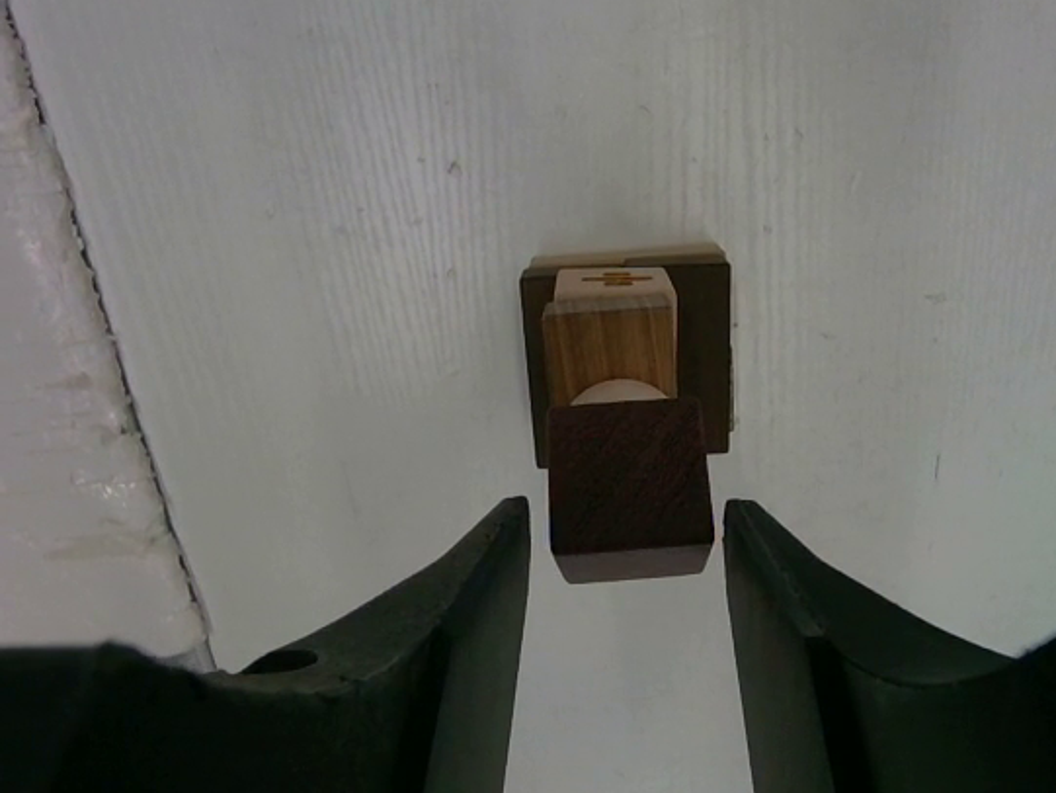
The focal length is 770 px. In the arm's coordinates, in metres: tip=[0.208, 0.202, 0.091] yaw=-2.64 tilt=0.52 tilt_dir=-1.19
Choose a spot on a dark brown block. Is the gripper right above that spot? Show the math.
Dark brown block: at (627, 487)
Going straight down, the gripper lands at: (633, 494)
Offset right in the picture: about -0.001 m
Offset up in the picture: about 0.005 m
Picture right, in the arm's axes = (cos(yaw), sin(yaw)) = (cos(-2.64), sin(-2.64)) = (-0.877, -0.481)
Picture up, in the arm's axes = (-sin(yaw), cos(yaw)) = (0.481, -0.877)
Move = offset right * picture right + offset up * picture up = -0.001 * (-0.877, -0.481) + 0.005 * (0.481, -0.877) = (0.003, -0.004) m
Target = tip + move = (0.208, 0.202) + (0.003, -0.004) = (0.211, 0.198) m
Distance to move = sqrt(0.003^2 + (-0.004)^2) = 0.005 m
Lined up (within 0.02 m)? 0.005 < 0.02, so yes
